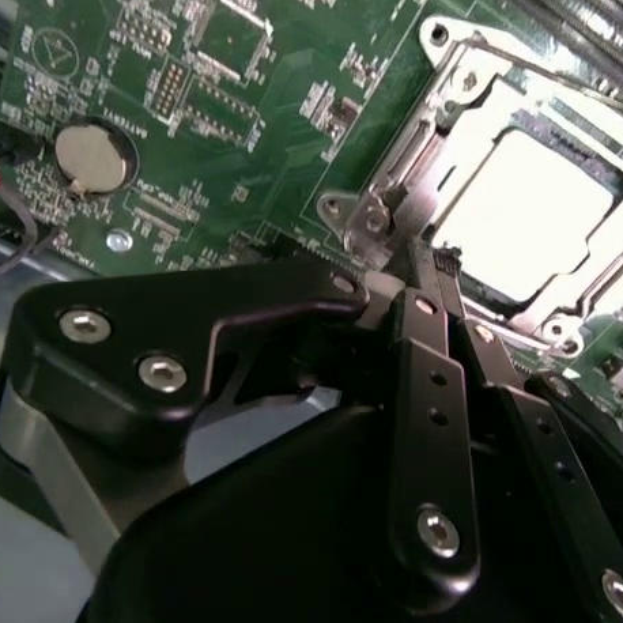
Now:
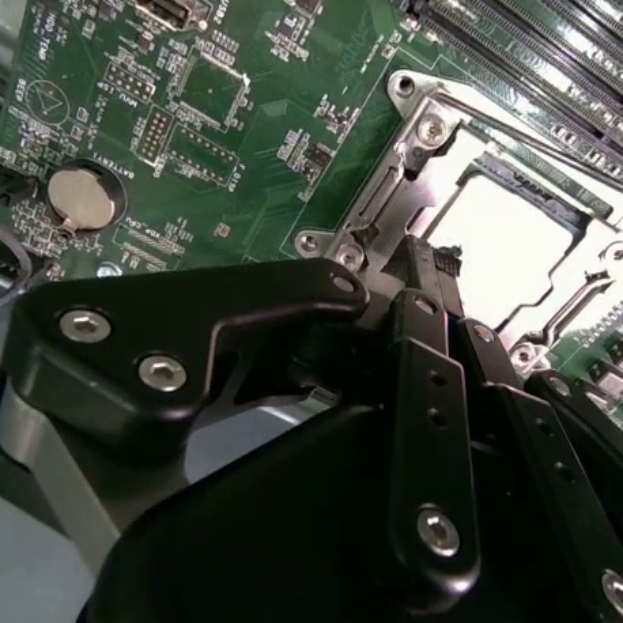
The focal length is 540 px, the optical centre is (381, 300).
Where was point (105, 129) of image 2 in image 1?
[117, 83]
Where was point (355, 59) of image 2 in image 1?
[385, 4]
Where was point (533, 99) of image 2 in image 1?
[575, 48]
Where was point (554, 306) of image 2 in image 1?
[590, 275]
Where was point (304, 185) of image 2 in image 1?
[327, 144]
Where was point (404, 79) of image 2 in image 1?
[437, 27]
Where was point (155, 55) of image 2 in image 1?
[172, 0]
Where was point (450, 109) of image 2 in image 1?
[488, 57]
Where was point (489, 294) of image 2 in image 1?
[519, 262]
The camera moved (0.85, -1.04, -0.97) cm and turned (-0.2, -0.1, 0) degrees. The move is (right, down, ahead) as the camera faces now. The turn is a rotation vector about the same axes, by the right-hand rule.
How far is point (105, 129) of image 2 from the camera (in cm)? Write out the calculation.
In image 1: (117, 83)
Lens distortion: small
Corrected for the turn = (117, 83) rotated by (0.2, 0.1, 0) degrees = (118, 81)
Shift in y = 81 − 129 = -48 px
Pixels from centre = 81 − 300 = -219 px
Depth = (focal length × move down − pixels from centre × move ahead) / shift = (540 × (-1.04) − (-219) × (-0.97)) / (-48) = (-561.6 − 212.43) / (-48) = -774.03 / (-48) = 16.1 cm
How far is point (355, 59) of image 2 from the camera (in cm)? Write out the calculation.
In image 1: (385, 4)
Lens distortion: small
Corrected for the turn = (385, 4) rotated by (0.2, 0.1, 0) degrees = (386, 2)
Shift in y = 2 − 59 = -57 px
Pixels from centre = 2 − 300 = -298 px
Depth = (focal length × move down − pixels from centre × move ahead) / shift = (540 × (-1.04) − (-298) × (-0.97)) / (-57) = (-561.6 − 289.06) / (-57) = -850.66 / (-57) = 14.9 cm
